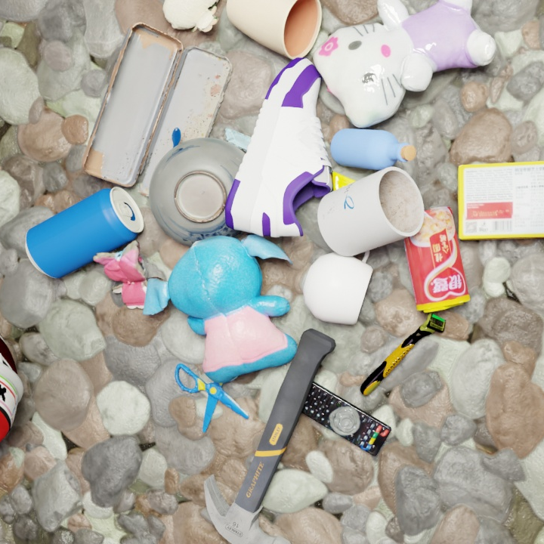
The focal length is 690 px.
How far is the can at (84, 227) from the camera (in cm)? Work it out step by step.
Edges: (29, 260), (137, 205)
True size across the view ≈ 16.6 cm
Size in pixels = √((137 − 29)² + (260 − 205)²) = 121 px
Depth = focal length × true size ÷ size in pixels = 690 × 16.6 ÷ 121 = 94.7 cm
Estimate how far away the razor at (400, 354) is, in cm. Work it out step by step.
Edges: (441, 317), (364, 395)
True size across the view ≈ 14.1 cm
Size in pixels = √((441 − 364)² + (395 − 317)²) = 110 px
Depth = focal length × true size ÷ size in pixels = 690 × 14.1 ÷ 110 = 88.4 cm
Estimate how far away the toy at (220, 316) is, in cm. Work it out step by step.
Edges: (143, 308), (289, 308)
True size across the view ≈ 19.1 cm
Size in pixels = 289 − 143 = 146 px
Depth = focal length × true size ÷ size in pixels = 690 × 19.1 ÷ 146 = 90.3 cm
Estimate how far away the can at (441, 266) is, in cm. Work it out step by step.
Edges: (425, 210), (445, 309)
True size across the view ≈ 12.6 cm
Size in pixels = √((445 − 425)² + (309 − 210)²) = 101 px
Depth = focal length × true size ÷ size in pixels = 690 × 12.6 ÷ 101 = 86.1 cm
